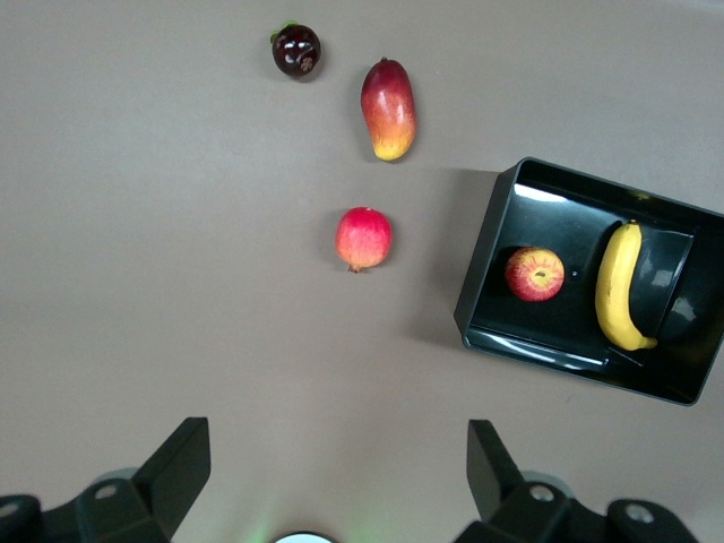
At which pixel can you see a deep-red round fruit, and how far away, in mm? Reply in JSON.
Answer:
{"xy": [364, 239], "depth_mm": 554}

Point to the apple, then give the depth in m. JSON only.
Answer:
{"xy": [535, 275], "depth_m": 0.573}

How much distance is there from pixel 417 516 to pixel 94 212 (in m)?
0.675

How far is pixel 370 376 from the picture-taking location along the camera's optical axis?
2.170 feet

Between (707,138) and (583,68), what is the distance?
0.675 ft

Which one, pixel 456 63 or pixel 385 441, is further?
pixel 385 441

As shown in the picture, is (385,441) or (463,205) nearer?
(463,205)

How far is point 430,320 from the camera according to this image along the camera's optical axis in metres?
0.649

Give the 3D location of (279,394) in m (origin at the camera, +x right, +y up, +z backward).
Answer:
(-0.130, -0.179, -0.665)

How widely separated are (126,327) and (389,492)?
0.479 metres

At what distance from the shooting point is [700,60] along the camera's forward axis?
0.593 meters

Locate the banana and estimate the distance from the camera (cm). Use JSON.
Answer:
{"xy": [619, 284], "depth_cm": 60.4}

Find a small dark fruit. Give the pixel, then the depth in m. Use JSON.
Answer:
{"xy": [296, 51], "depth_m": 0.536}

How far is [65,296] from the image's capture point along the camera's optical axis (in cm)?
63.6

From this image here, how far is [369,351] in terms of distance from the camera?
0.655m

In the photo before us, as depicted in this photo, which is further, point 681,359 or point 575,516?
point 681,359

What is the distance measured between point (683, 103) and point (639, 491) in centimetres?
59.6

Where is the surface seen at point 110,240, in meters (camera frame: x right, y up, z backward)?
(-0.365, 0.051, -0.623)

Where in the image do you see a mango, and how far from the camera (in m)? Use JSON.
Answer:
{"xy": [388, 109], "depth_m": 0.543}

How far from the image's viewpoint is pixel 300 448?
26.81 inches

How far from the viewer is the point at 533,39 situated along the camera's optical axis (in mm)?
584

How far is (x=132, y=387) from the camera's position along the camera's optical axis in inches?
26.04
